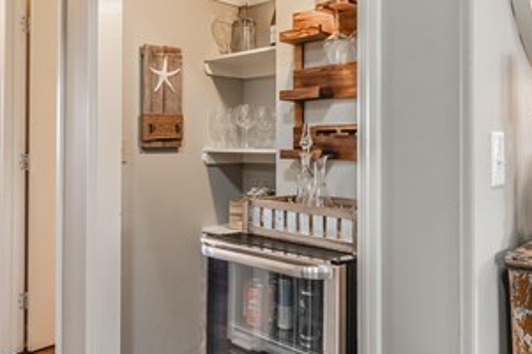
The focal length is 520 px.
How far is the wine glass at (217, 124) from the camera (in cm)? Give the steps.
Edge pixels: (218, 106), (220, 148)
Physical size: about 23.4 cm
Size in the image = sqrt((220 - 218)^2 + (148 - 106)^2) = 42 px
Distance = focal length * physical size / size in the image = 520 * 23.4 / 42 = 289.7 cm
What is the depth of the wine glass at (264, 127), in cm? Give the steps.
Edge pixels: (264, 106), (264, 148)
Physical size: about 22.6 cm
Size in the image = 148 - 106 = 42 px
Distance = focal length * physical size / size in the image = 520 * 22.6 / 42 = 279.8 cm
